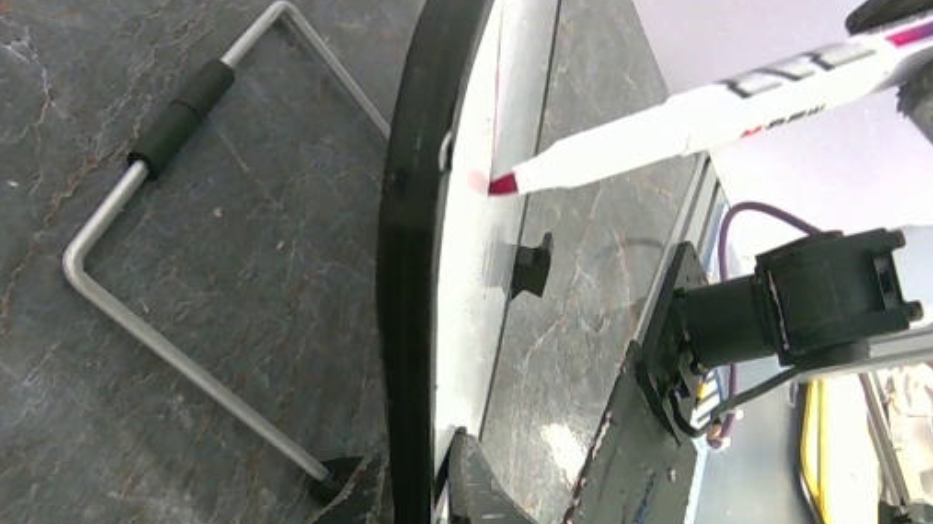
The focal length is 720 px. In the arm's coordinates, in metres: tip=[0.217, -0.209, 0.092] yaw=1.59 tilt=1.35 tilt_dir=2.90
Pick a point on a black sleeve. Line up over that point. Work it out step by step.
Black sleeve: pixel (183, 118)
Spot straight below the gripper: (189, 504)
Offset right in the picture ~ -0.023 m
Offset up in the picture ~ 0.115 m
Picture right, in the arm's axes = (cos(yaw), sin(yaw)) = (cos(1.59), sin(1.59)) = (-0.019, 1.000)
Picture up, in the arm's axes = (-sin(yaw), cos(yaw)) = (-1.000, -0.019)
Move = offset right * picture right + offset up * picture up = -0.023 * (-0.019, 1.000) + 0.115 * (-1.000, -0.019) = (-0.115, -0.025) m
Target = tip + move = (0.217, -0.209) + (-0.115, -0.025) = (0.102, -0.234) m
Distance to move = sqrt((-0.115)**2 + (-0.025)**2) = 0.118 m
Lined up before the move (within 0.02 m)? 0.118 >= 0.02, so no
